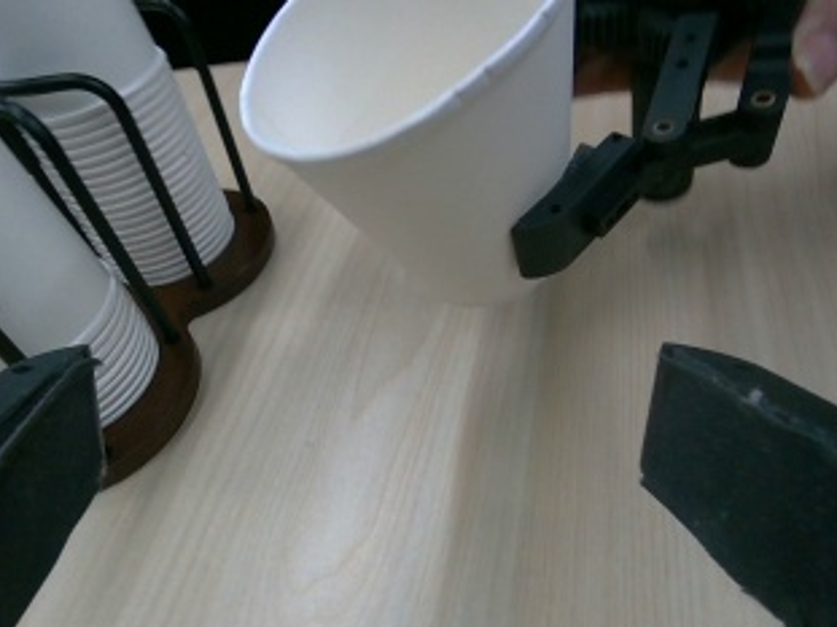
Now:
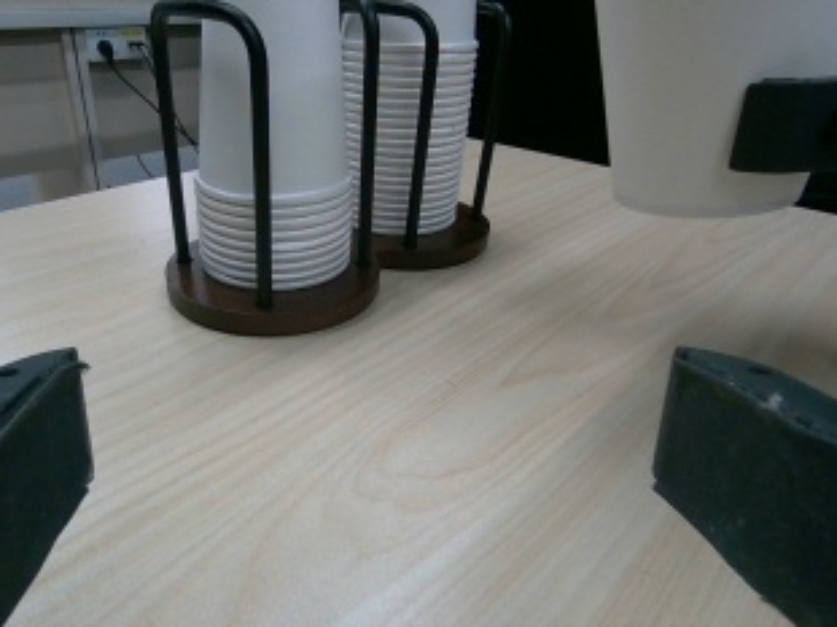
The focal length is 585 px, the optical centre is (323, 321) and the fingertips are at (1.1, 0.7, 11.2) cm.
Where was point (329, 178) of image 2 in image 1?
[94, 302]
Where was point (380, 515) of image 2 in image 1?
out of view
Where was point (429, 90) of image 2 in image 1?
[137, 138]
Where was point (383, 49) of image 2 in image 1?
[60, 130]
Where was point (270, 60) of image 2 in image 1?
out of view
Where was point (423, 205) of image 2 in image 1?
[197, 238]
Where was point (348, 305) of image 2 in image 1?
[181, 400]
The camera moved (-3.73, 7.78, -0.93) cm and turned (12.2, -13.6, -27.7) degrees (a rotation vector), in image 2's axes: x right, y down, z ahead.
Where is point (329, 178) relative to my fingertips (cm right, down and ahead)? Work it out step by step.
Match in image 1: (94, 302)
Lens distortion: small
With the camera's turn undone = (94, 302) rotated by (-12.2, 13.6, 27.7) degrees = (242, 354)
Parallax in y = 354 - 178 = 176 px
Pixels from centre = 354 - 321 = 33 px
Depth = (focal length * move down - pixels from centre * move ahead) / parallax = (585 * 7.78 - 33 * (-0.93)) / 176 = (4551.3 - (-30.69)) / 176 = 4581.99 / 176 = 26.0 cm
Right of the camera = (x - centre x) * depth / focal length = (329 - 323) * 26.0 / 585 = 0.3 cm
Down from the camera = (y - centre y) * depth / focal length = (178 - 321) * 26.0 / 585 = -6.4 cm
From the fingertips = (right, down, depth) - fingertips = (0.3, -6.4, 26.0) - (1.1, 0.7, 11.2) = (-0.8, -7.1, 14.8) cm
If I closed now, would that point be between the fingertips? no
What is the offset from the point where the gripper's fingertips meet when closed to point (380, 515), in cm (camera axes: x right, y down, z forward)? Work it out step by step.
Match in image 1: out of view, so can't triangulate
Depth by eye ≈ 17.1 cm
Right of the camera = (x - centre x) * depth / focal length = (380 - 323) * 17.1 / 585 = 1.7 cm
Down from the camera = (y - centre y) * depth / focal length = (515 - 321) * 17.1 / 585 = 5.7 cm
From the fingertips = (right, down, depth) - fingertips = (1.7, 5.7, 17.1) - (1.1, 0.7, 11.2) = (0.6, 5.0, 5.9) cm
If I closed now, would that point be between the fingertips? no
